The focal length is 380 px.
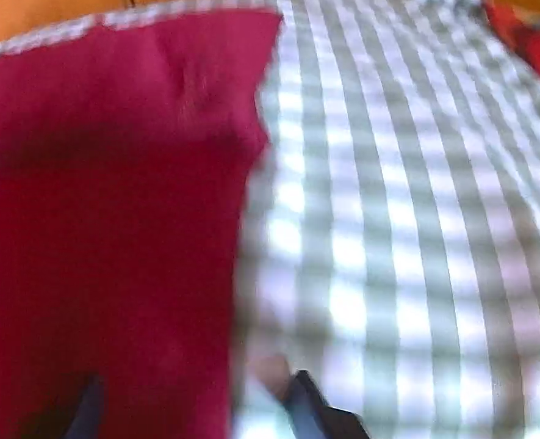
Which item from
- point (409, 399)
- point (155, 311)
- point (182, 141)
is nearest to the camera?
point (409, 399)

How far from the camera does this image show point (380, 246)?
6.73 inches

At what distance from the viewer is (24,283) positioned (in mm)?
154

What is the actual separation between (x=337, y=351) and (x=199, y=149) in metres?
0.13

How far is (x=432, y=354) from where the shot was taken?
136 millimetres

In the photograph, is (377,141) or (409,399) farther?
(377,141)

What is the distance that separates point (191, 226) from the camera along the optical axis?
0.17 meters

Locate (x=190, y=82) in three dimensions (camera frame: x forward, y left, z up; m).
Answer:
(0.231, 0.048, 0.091)

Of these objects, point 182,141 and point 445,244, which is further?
point 182,141

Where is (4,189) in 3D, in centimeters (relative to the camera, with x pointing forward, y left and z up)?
(19.4, 16.3, 2.6)

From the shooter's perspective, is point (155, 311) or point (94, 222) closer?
point (155, 311)

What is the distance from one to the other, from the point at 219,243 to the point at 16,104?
0.666ft

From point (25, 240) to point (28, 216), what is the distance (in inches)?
0.66

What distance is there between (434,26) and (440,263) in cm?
28.3

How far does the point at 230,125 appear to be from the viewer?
211 millimetres

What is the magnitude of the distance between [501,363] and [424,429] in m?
0.05

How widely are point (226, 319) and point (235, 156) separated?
92 mm

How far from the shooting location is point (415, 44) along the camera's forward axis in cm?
29.5

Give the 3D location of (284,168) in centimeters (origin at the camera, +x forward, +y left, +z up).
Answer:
(20.3, -0.8, 2.7)

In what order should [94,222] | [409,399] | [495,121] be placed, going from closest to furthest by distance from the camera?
[409,399] < [94,222] < [495,121]

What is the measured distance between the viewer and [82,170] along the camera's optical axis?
7.71 inches

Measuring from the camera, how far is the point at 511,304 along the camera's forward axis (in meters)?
0.15

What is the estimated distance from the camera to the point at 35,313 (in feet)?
0.47
